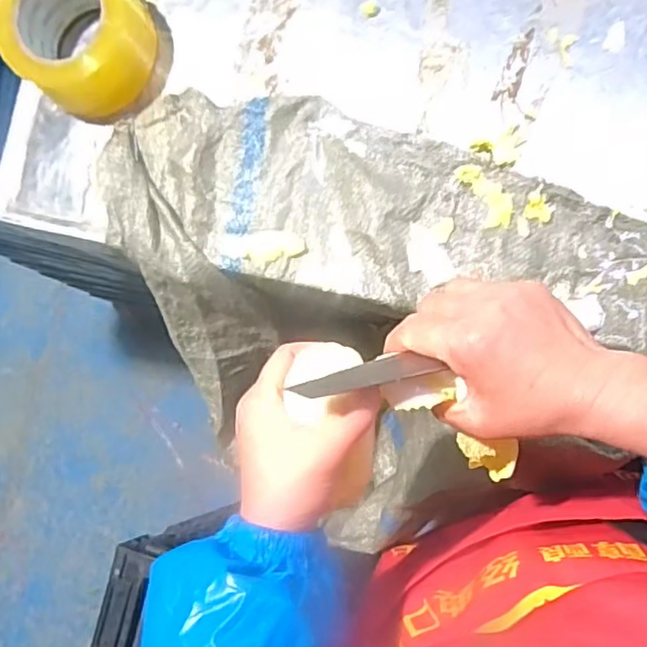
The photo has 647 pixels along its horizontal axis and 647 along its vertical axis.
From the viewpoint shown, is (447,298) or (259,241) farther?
(259,241)

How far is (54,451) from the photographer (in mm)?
1416

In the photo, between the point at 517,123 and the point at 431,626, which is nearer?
the point at 431,626

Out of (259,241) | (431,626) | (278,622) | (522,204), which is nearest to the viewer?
(278,622)

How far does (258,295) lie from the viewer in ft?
1.905

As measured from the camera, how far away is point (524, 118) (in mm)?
513

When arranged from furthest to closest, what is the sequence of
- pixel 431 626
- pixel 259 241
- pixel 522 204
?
pixel 259 241 → pixel 522 204 → pixel 431 626

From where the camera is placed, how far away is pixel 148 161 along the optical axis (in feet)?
1.906

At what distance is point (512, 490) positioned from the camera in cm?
50.8

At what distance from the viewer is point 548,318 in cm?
33.1

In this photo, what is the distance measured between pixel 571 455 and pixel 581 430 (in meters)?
0.181

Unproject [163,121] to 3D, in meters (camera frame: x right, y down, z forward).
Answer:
(-0.132, -0.167, 0.581)

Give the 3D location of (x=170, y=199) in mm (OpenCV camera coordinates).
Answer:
(-128, -101, 576)

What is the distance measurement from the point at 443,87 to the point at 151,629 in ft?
1.501

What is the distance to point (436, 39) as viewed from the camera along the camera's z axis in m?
0.542

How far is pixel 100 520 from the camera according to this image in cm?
140.1

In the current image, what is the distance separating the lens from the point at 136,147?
0.579 m

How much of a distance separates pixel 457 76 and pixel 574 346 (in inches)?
11.75

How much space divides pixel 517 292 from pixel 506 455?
124 mm

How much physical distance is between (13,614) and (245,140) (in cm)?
132.0

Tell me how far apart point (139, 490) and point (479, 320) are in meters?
1.240

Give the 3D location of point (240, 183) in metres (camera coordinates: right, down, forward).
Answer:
(-0.066, -0.113, 0.560)

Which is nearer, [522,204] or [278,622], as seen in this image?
[278,622]
